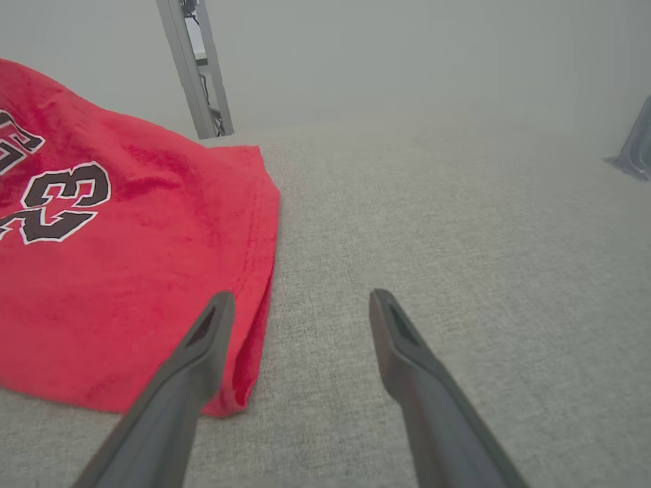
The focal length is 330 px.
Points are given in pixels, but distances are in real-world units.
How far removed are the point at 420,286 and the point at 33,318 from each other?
0.624 feet

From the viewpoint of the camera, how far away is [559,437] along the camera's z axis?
12.0 cm

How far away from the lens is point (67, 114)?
0.839ft

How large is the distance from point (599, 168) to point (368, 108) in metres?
0.48

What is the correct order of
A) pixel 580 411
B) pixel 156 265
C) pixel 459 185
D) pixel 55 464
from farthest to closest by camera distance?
pixel 459 185, pixel 156 265, pixel 580 411, pixel 55 464

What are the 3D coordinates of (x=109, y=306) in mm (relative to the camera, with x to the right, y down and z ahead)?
(-105, 30, 152)

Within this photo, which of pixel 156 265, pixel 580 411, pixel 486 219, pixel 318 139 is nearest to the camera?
pixel 580 411

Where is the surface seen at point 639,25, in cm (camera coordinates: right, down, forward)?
(60.8, -42.4, 69.0)

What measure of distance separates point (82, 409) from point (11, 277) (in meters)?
0.11

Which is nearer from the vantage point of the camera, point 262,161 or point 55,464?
point 55,464

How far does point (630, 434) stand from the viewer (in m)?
0.12

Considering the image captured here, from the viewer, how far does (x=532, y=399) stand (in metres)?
0.13

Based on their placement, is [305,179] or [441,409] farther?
[305,179]

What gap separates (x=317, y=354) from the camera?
0.14 meters

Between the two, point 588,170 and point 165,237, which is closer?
point 165,237

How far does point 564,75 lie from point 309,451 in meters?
0.88

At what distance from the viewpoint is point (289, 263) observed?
182mm

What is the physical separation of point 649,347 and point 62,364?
252 mm

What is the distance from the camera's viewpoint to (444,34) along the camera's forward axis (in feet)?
2.09

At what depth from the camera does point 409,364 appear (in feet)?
0.26

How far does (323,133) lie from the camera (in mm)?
350

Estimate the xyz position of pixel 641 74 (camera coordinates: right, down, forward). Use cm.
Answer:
(66.6, -35.7, 75.4)

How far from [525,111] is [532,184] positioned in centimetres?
62.3
